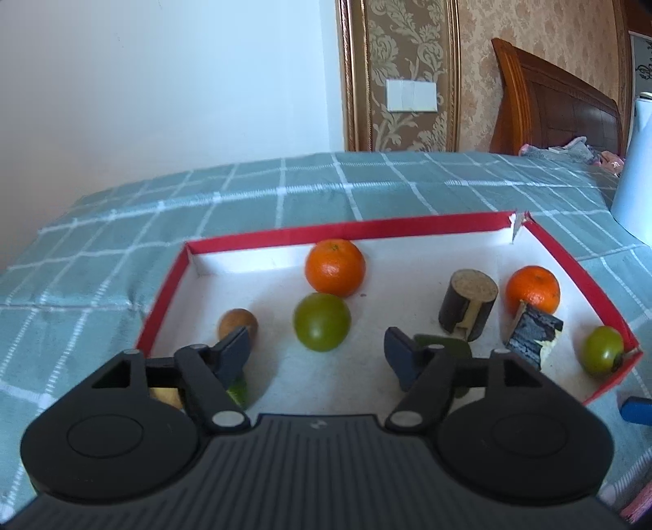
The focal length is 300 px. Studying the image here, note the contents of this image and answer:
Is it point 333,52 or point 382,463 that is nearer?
point 382,463

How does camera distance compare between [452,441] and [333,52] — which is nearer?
[452,441]

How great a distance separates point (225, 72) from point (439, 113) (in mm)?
610

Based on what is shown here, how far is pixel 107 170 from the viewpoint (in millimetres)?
625

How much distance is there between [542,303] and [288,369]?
173 mm

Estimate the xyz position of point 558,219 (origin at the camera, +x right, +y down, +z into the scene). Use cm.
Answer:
(32.0, -5.1, 30.9)

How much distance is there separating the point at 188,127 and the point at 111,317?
1.971 feet

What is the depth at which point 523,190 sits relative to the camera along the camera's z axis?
0.385 meters

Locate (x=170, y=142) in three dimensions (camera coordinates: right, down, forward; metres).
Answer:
(-0.368, -0.289, 0.660)

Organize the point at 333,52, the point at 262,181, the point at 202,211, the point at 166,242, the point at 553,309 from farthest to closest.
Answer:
the point at 333,52 → the point at 262,181 → the point at 202,211 → the point at 166,242 → the point at 553,309

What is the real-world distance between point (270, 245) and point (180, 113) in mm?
597

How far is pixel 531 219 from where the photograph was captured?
238 millimetres

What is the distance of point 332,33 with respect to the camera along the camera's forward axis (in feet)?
1.967

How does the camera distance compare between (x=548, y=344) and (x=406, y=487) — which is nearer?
(x=406, y=487)

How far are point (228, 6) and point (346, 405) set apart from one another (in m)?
0.818

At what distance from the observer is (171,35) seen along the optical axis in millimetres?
518

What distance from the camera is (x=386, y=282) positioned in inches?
8.99

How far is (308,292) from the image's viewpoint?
22.5cm

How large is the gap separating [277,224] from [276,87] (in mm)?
533

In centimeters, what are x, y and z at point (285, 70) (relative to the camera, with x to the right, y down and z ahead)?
(-8.3, -47.5, 66.5)

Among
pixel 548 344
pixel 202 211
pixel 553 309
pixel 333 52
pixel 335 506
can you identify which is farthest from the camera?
pixel 333 52

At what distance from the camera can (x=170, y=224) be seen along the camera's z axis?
347 mm

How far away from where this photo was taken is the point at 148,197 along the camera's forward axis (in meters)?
0.433
